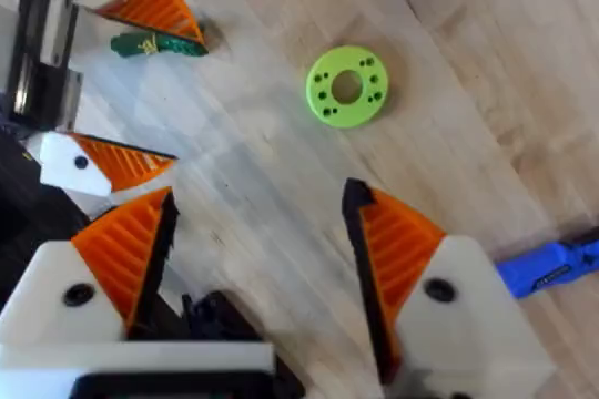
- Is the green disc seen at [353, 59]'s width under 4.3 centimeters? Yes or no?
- no
